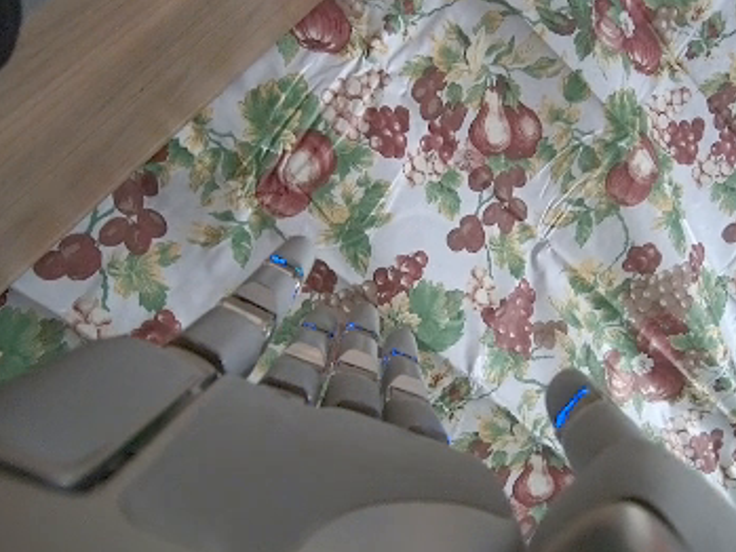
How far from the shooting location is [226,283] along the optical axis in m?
0.523

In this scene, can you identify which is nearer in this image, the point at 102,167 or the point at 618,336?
the point at 102,167

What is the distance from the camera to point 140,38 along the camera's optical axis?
0.330 meters

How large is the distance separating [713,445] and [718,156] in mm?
373

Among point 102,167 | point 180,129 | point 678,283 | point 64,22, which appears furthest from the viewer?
point 678,283

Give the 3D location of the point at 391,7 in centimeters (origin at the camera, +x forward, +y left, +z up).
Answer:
(52.4, -2.9, 27.3)

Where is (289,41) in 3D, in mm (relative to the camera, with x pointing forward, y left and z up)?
(501, 76, 222)

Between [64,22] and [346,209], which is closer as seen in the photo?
[64,22]

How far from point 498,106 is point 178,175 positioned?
36.1 centimetres

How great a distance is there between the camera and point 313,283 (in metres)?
0.516

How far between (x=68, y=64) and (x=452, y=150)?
36.7cm

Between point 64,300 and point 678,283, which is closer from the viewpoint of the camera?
point 64,300

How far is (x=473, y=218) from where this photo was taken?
552 mm

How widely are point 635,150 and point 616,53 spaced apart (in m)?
0.110

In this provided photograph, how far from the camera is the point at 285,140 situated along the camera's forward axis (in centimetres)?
49.9

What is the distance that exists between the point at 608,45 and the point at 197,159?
479mm

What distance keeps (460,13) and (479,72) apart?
64mm

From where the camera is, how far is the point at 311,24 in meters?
0.505

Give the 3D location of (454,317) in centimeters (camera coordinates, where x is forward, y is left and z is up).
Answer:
(52.2, -10.1, -4.4)

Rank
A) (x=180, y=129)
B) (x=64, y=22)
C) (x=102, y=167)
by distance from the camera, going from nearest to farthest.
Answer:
(x=64, y=22)
(x=102, y=167)
(x=180, y=129)

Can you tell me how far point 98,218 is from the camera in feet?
1.641

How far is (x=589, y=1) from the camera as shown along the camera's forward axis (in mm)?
527

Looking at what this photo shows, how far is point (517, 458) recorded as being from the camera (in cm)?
54.3
